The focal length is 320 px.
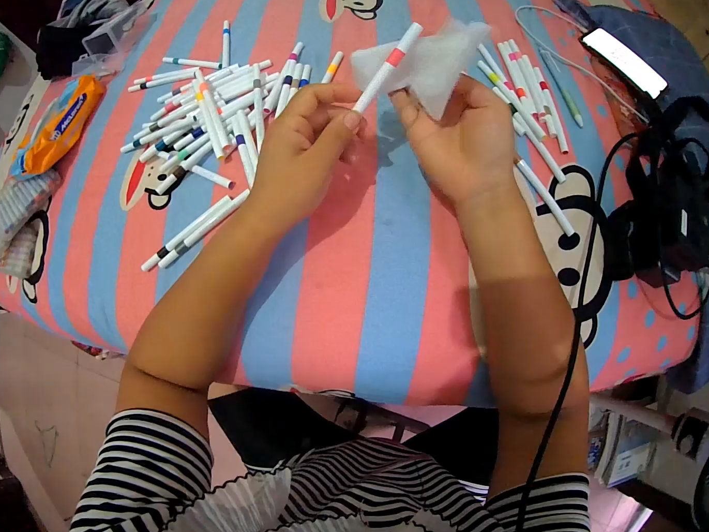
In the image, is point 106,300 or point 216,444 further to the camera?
point 216,444

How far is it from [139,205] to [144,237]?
0.04 m

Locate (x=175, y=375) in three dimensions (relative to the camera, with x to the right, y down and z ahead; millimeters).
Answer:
(-151, 99, 234)

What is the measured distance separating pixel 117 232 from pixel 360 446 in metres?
0.44

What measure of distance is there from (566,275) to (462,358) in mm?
137

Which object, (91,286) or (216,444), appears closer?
(91,286)

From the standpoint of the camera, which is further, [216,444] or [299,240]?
[216,444]

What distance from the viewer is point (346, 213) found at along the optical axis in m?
0.30

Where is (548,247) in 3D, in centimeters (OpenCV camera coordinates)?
(19.8, -1.5, 28.0)

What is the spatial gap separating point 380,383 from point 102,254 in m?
0.36

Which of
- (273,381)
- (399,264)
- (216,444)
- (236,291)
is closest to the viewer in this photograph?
(236,291)

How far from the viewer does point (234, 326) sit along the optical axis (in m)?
0.28

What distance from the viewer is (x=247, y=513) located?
16.6cm

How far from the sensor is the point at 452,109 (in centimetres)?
22.5

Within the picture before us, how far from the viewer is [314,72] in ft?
1.12

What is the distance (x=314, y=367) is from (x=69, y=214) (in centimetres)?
40.1

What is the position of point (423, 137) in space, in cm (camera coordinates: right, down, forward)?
(5.8, -10.1, 23.7)

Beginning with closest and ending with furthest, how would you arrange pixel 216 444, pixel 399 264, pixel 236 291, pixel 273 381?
pixel 236 291
pixel 399 264
pixel 273 381
pixel 216 444

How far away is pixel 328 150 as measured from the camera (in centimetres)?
22.1

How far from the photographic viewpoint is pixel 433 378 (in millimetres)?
288

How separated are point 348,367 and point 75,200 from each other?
0.43 meters

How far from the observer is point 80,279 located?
0.981 feet

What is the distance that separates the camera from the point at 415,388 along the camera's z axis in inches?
11.62
